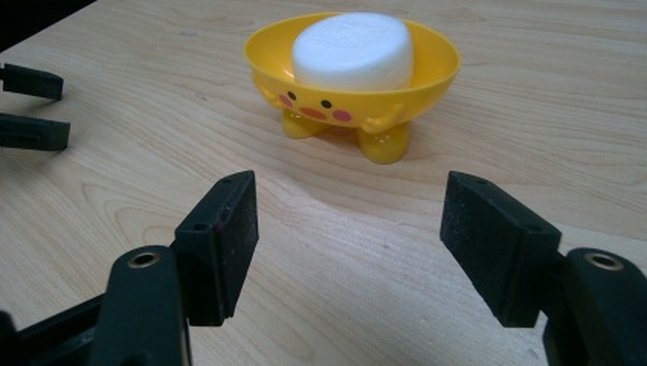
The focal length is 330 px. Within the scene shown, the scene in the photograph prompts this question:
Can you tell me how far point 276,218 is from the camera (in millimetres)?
187

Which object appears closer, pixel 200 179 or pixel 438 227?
pixel 438 227

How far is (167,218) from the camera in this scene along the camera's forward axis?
0.200m

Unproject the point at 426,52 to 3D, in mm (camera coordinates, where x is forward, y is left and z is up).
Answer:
(181, -57, 71)

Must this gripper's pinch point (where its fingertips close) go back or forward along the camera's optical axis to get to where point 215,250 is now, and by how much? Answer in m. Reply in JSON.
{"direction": "back", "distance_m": 0.041}

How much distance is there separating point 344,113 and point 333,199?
4.9 centimetres

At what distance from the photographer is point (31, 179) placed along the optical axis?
246mm

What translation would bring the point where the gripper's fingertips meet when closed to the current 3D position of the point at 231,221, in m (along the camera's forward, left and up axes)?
(-0.034, 0.031, -0.003)

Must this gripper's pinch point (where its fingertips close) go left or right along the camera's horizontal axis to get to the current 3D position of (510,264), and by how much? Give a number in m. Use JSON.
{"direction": "right", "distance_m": 0.033}

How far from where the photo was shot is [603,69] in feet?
0.722

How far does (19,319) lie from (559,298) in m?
0.240

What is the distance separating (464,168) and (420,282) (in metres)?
0.074

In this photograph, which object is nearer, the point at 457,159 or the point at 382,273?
the point at 382,273

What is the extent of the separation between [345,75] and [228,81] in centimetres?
15.8

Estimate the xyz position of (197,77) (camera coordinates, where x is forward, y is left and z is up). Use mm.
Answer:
(297, 112, 95)

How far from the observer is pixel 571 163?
0.586 feet

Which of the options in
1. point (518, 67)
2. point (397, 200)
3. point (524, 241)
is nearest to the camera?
point (524, 241)

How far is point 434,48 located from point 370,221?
0.100 meters

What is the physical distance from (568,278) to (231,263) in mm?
70

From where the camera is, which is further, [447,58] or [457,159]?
[457,159]

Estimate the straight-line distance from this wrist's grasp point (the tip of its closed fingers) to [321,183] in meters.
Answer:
0.087

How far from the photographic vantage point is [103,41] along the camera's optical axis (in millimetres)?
378

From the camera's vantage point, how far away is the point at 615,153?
0.178m

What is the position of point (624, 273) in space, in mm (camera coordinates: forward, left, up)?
(61, -56, -17)

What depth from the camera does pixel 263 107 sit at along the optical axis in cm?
25.2

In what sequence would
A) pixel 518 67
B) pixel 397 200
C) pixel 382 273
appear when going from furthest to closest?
pixel 518 67 → pixel 397 200 → pixel 382 273

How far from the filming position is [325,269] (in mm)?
164
